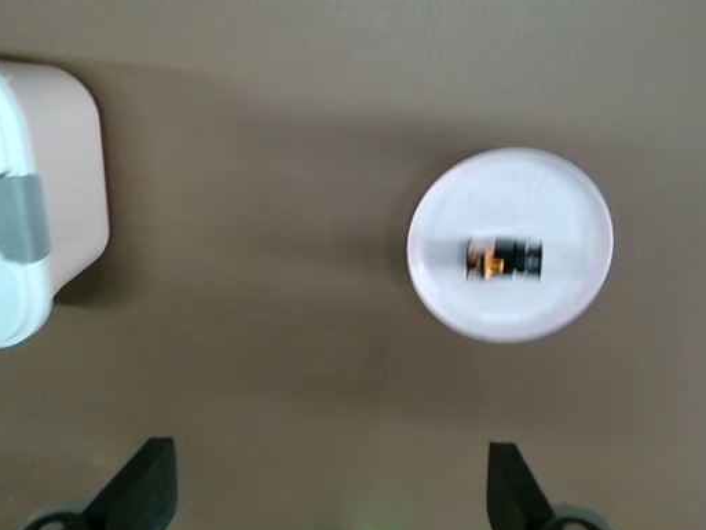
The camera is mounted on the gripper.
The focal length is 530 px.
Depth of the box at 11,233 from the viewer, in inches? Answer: Approx. 15.6in.
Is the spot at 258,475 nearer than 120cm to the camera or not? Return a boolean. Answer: True
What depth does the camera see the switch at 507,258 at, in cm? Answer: Approx. 46.9cm.
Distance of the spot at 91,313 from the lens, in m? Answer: Approx. 0.607m.
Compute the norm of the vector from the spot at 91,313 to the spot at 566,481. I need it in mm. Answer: Approx. 567mm.
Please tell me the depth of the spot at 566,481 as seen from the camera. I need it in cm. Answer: Approx. 59.0cm.
